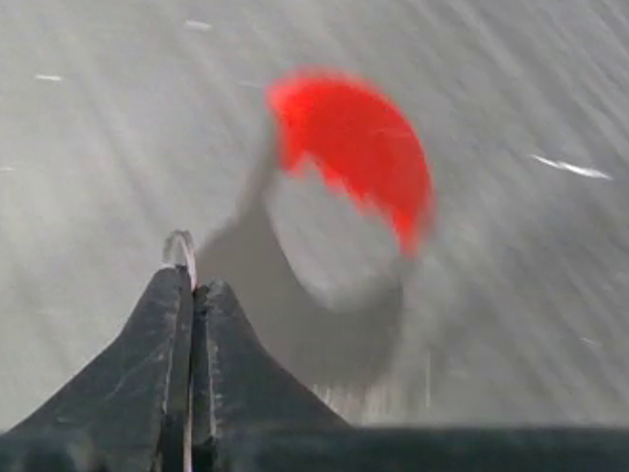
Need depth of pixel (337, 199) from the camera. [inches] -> Around 12.7 inches.
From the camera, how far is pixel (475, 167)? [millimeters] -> About 315 millimeters from the camera.
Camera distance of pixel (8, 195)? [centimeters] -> Looks like 35.3 centimeters.
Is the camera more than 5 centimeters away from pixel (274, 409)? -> Yes.
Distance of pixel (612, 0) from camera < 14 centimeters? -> No.
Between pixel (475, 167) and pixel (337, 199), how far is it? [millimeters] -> My estimate is 52 millimeters.
